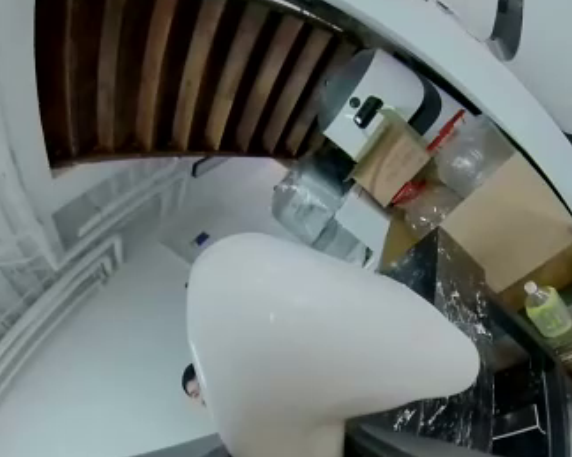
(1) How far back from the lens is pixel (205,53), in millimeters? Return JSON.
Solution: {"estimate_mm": 1671}
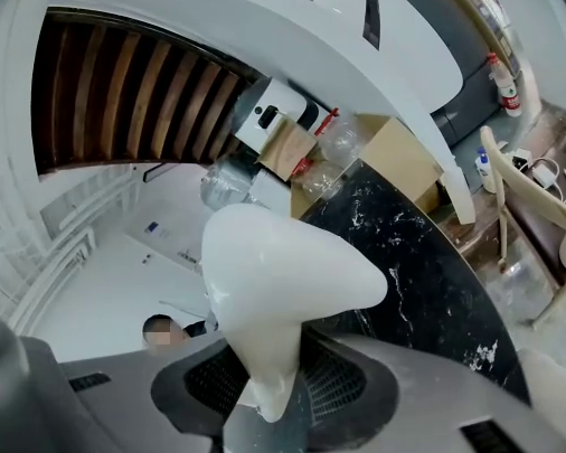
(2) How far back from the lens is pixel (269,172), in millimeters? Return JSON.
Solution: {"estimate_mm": 1084}
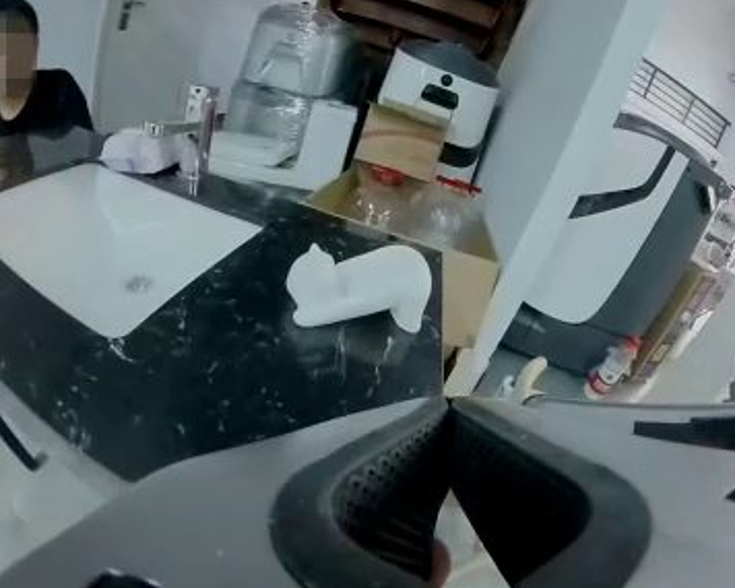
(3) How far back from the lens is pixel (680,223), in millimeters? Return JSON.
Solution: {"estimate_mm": 773}
